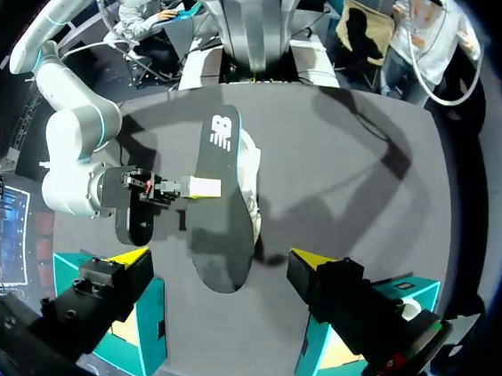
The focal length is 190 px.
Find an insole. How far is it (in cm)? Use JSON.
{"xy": [218, 222], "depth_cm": 23.3}
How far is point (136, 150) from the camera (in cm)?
56.0
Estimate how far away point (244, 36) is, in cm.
61.3
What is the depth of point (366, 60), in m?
1.055
